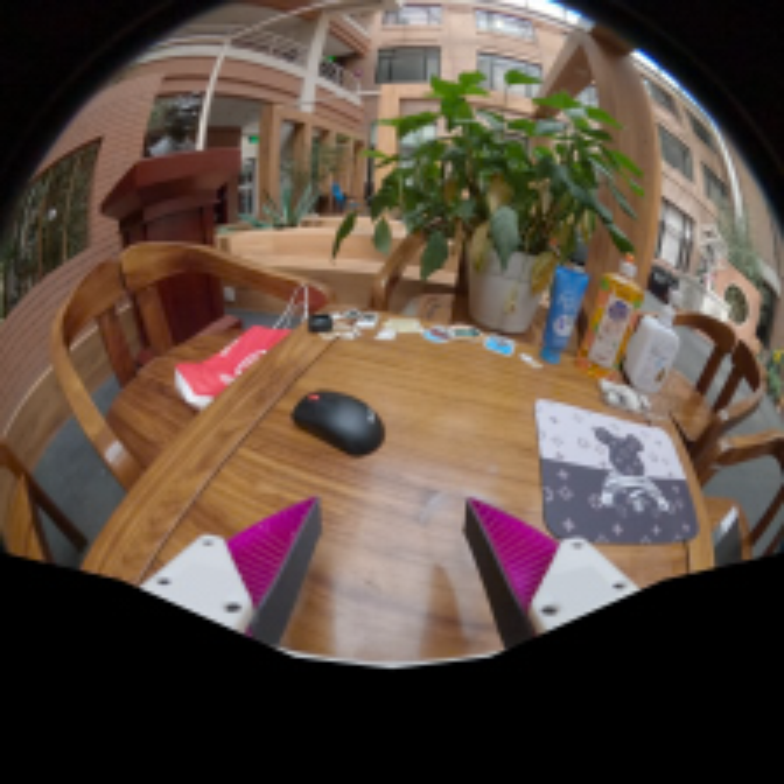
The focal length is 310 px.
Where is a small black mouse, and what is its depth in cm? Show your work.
Pixel: (348, 421)
Endpoints: (329, 443), (352, 396)
Size in the image = sqrt((352 - 329)^2 + (443 - 396)^2) = 52 px
Physical size ≈ 5.3 cm
Depth = focal length * physical size / size in the image = 310 * 5.3 / 52 = 31.6 cm
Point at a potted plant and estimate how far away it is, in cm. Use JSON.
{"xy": [519, 194], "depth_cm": 73.8}
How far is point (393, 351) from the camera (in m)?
0.455
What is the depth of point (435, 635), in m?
0.156
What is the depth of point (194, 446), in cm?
27.4
